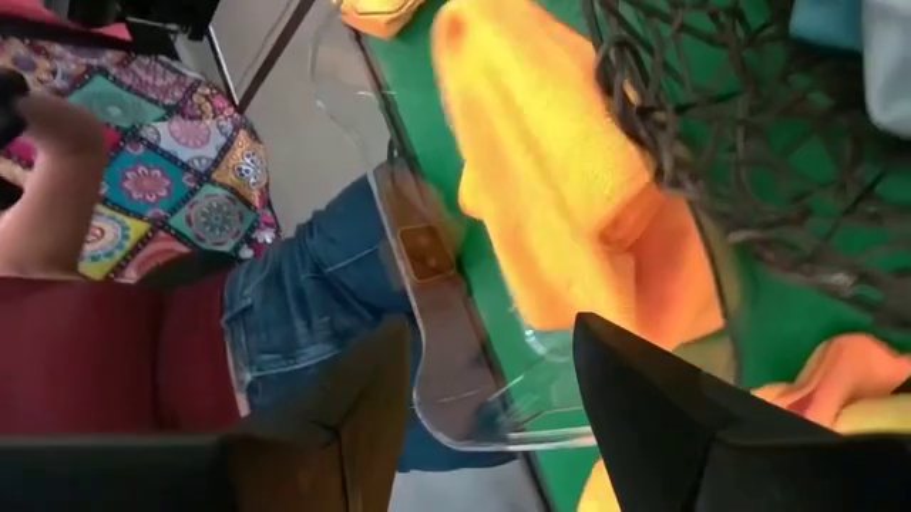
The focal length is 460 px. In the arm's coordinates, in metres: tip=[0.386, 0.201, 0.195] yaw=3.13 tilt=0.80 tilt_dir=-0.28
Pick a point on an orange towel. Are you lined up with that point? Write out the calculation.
Orange towel: at (599, 249)
Where the gripper would land if it went straight down: (696, 262)
Error right in the image ≈ -0.028 m
Error up in the image ≈ 0.007 m
Image right, in the arm's axes = (cos(yaw), sin(yaw)) = (cos(3.13), sin(3.13)) = (-1.000, 0.012)
Image up, in the arm's axes = (-sin(yaw), cos(yaw)) = (-0.012, -1.000)
Move = error right * image right + error up * image up = -0.028 * (-1.000, 0.012) + 0.007 * (-0.012, -1.000) = (0.028, -0.007) m
New position = tip + move = (0.386, 0.201) + (0.028, -0.007) = (0.414, 0.194) m
Length of the move = sqrt(0.028^2 + (-0.007)^2) = 0.029 m
Lined up (within 0.02 m)? 0.029 >= 0.02, so no
